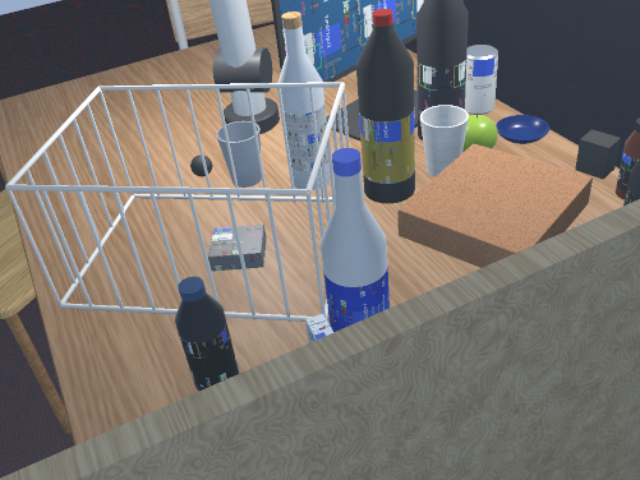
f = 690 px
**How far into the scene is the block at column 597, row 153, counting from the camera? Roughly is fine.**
The depth is 114 centimetres.

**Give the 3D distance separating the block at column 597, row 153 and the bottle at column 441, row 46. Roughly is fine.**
My estimate is 32 centimetres.

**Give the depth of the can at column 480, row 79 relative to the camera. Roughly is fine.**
The depth is 132 centimetres.

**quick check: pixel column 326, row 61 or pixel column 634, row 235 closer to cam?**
Should be pixel column 634, row 235.

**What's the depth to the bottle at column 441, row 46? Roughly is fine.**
Maybe 118 centimetres.

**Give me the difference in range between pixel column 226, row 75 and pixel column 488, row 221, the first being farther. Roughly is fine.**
Depth difference is 32 centimetres.

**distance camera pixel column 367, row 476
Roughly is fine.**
I'd say 44 centimetres.

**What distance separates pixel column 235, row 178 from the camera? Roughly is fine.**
118 centimetres, roughly.

